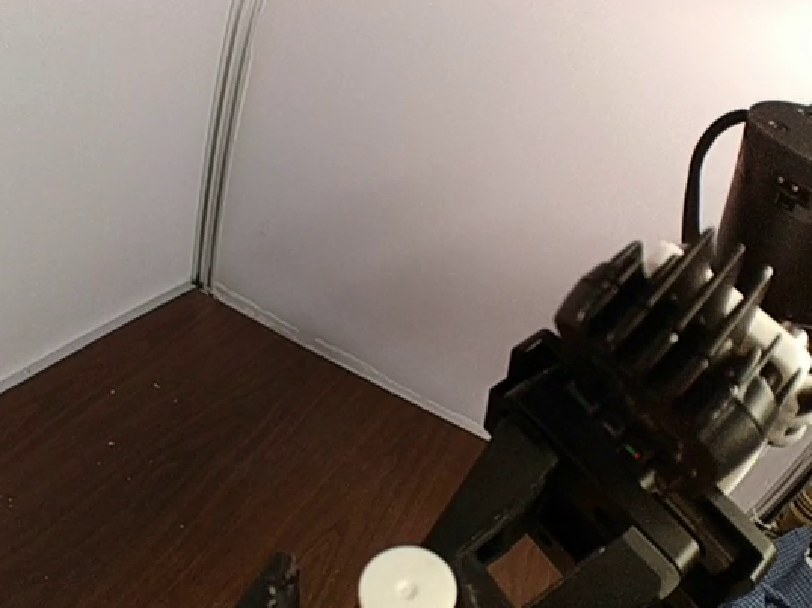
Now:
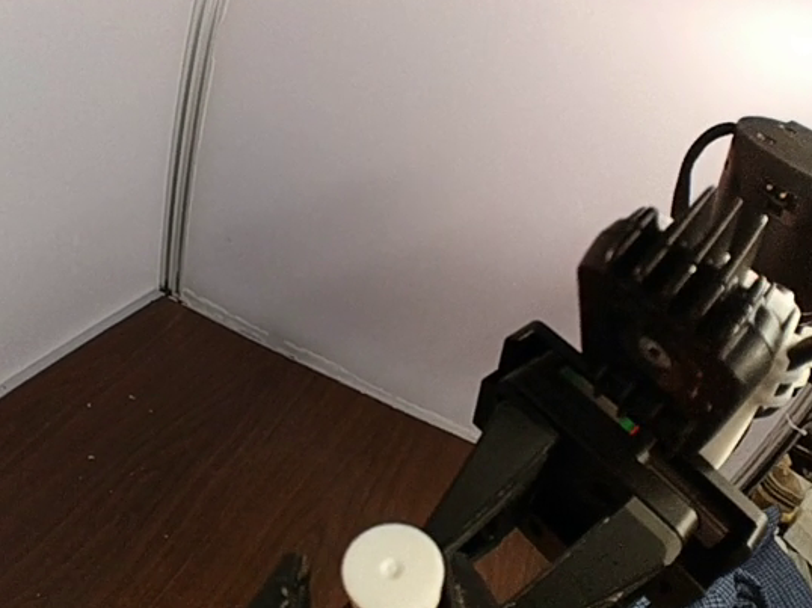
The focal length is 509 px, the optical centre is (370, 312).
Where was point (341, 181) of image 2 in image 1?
[377, 177]
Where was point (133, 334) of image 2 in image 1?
[162, 324]
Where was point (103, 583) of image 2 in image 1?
[113, 569]
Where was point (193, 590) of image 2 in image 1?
[206, 583]
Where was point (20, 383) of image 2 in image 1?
[44, 367]
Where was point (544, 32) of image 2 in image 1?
[582, 29]
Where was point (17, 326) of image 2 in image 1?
[44, 310]
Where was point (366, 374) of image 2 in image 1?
[396, 375]
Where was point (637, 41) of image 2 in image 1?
[676, 39]
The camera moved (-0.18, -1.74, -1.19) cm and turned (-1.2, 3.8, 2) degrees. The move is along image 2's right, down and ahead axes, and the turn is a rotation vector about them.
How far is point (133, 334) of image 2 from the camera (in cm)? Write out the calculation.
Match in image 1: (162, 324)
Lens distortion: too large to triangulate
Depth ≈ 71.2 cm
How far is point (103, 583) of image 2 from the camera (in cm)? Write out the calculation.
Match in image 1: (113, 569)
Lens distortion: too large to triangulate
Depth ≈ 39.2 cm
